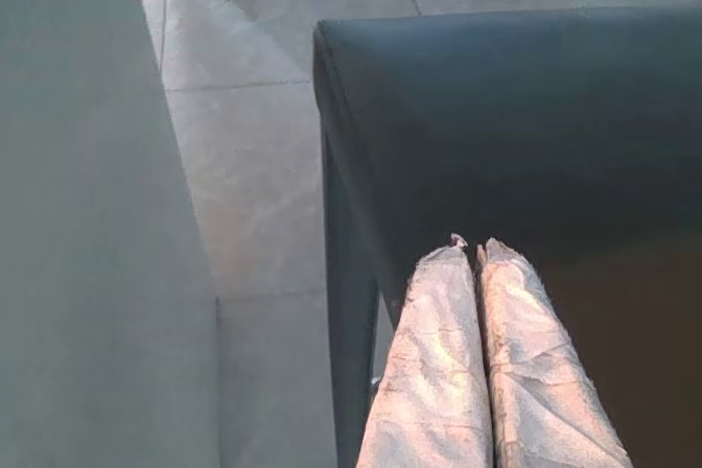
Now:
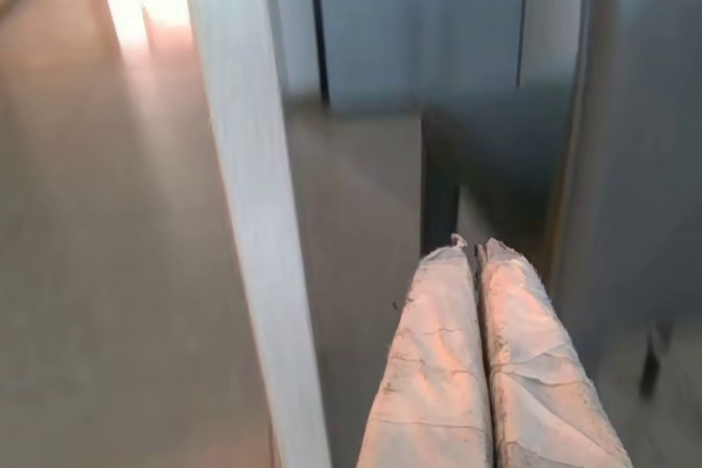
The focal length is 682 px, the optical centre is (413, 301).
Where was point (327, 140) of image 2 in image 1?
[247, 13]
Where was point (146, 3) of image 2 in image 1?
out of view
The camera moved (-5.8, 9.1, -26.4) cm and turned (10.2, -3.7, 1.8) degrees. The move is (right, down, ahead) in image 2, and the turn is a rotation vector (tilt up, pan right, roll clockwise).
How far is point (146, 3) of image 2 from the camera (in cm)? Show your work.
Same point in image 1: out of view, so can't triangulate
Depth by eye ≈ 304.8 cm
